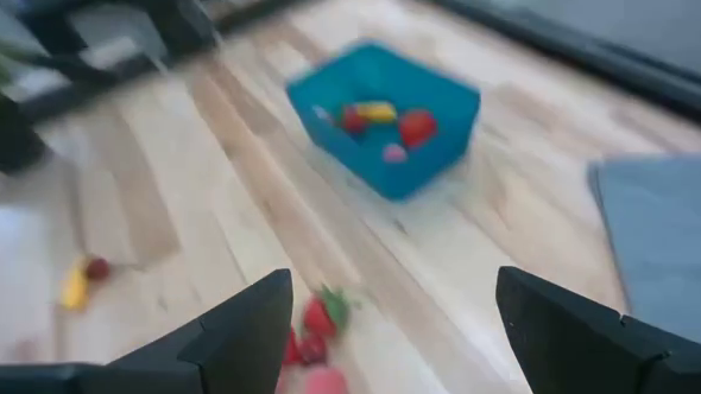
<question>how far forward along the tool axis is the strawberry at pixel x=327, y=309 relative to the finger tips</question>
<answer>Around 15.7 cm</answer>
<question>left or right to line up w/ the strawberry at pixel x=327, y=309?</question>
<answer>Left</answer>
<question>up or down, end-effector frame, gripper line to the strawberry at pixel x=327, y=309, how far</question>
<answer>Down 11.5 cm</answer>
